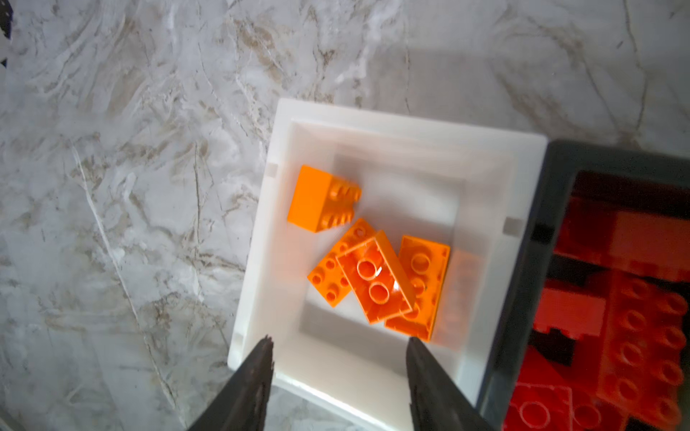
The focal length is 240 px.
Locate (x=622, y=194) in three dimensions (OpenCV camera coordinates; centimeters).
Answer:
(12.3, -0.8, 10.5)

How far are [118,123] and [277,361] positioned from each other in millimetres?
288

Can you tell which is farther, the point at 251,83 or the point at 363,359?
the point at 251,83

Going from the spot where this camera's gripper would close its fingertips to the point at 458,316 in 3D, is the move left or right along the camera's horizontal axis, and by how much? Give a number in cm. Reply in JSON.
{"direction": "right", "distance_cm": 6.0}

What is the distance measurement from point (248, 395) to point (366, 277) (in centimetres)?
9.7

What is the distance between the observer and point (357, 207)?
189mm

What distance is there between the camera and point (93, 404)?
28.5cm

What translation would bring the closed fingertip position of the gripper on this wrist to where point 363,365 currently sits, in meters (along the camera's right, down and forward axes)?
(0.020, 0.064, 0.100)

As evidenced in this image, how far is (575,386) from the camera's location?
0.130 meters

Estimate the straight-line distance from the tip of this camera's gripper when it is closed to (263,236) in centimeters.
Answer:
6.6

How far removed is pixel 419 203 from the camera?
0.577ft

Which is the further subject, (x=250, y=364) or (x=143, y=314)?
(x=143, y=314)

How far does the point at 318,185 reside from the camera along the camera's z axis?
0.432 feet

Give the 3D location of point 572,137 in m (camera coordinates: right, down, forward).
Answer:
(0.147, -0.045, 0.153)

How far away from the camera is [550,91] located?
15.6 cm

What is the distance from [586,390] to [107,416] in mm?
447

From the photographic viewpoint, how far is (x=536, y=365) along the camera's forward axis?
13.4cm

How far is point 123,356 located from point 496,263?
0.374 metres

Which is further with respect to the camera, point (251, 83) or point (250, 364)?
point (251, 83)

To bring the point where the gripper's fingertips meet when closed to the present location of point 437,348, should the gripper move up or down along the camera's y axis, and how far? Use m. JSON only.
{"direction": "down", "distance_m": 0.025}

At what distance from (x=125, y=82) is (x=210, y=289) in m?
0.226

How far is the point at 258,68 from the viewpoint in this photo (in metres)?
0.214

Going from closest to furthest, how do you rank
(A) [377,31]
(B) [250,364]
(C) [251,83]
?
(B) [250,364]
(A) [377,31]
(C) [251,83]

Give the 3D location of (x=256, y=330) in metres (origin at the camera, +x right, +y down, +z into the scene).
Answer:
(-0.048, 0.063, 0.139)

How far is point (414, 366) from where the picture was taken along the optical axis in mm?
84

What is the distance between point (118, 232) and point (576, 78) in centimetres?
42.2

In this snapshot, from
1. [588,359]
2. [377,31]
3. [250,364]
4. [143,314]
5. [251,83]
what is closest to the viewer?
[250,364]
